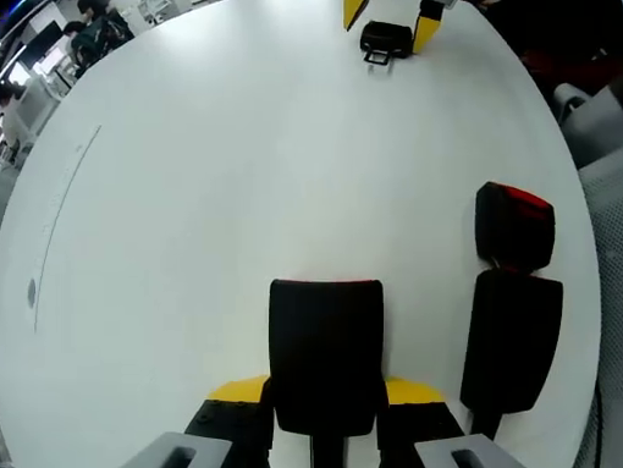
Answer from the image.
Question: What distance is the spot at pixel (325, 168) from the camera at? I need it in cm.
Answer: 17.3

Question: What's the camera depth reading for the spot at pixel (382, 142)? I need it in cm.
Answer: 17.5

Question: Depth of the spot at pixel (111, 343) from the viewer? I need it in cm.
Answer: 15.0

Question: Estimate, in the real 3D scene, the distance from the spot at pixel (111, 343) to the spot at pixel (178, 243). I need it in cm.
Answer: 10.7

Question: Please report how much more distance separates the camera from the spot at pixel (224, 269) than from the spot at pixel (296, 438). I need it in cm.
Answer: 4.2

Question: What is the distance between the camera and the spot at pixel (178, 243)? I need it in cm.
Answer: 16.9

